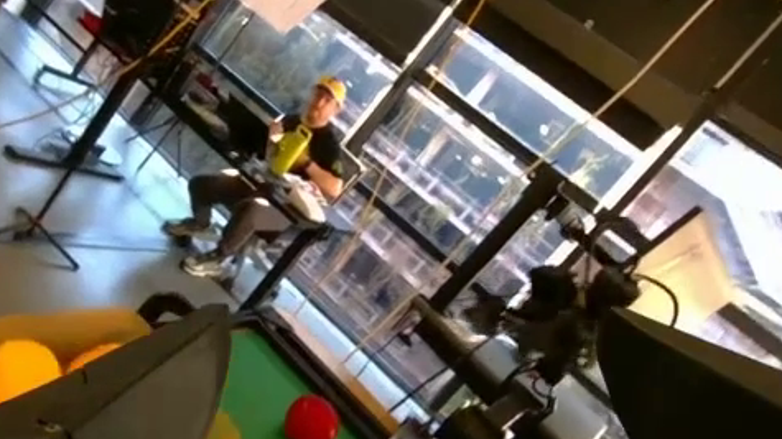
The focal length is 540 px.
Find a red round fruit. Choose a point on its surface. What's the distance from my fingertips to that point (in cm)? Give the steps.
Where the fingertips would meet: pixel (401, 335), depth ≈ 11.0 cm
Red round fruit: pixel (311, 423), depth ≈ 64.9 cm
Forward = object depth - fingertip depth = 64.9 - 11.0 = 53.9 cm
Right of the fingertips ≈ -5.9 cm
Down from the fingertips ≈ 20.2 cm
Total distance = √(forward² + right² + down²) = √(53.9² + (-5.9)² + 20.2²) = 57.9 cm
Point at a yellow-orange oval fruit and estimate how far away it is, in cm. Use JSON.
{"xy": [15, 367], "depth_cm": 39.8}
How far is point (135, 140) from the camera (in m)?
3.532
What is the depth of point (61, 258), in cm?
208.7
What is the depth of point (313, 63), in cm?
344.5
